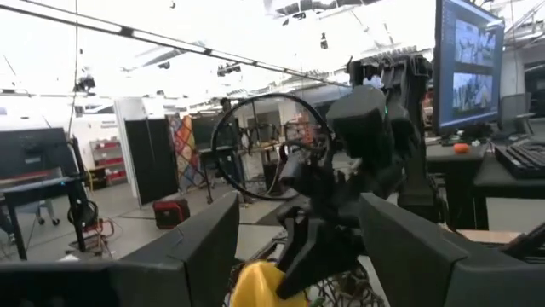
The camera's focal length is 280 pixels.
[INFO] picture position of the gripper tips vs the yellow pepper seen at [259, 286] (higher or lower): Higher.
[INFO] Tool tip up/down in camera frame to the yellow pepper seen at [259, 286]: Down.
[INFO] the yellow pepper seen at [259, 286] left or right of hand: Left.
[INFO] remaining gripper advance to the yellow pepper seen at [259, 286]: 10.1 centimeters.
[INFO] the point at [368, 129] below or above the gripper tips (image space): Above.
